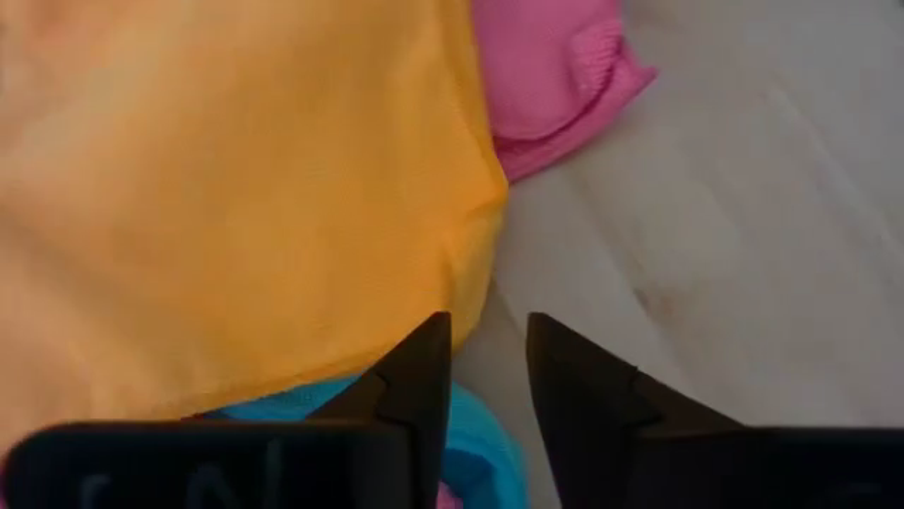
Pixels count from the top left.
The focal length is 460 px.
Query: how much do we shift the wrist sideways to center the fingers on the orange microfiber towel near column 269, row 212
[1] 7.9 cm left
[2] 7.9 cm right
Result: 1
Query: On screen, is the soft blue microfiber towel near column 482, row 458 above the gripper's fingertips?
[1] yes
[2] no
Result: 2
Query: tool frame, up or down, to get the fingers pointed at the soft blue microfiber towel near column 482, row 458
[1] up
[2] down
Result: 2
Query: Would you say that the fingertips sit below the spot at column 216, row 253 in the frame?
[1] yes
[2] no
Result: 1
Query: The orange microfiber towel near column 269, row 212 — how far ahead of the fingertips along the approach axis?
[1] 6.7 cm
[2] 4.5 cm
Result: 1
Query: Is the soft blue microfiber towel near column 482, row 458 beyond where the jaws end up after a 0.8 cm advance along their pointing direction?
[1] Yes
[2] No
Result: 1
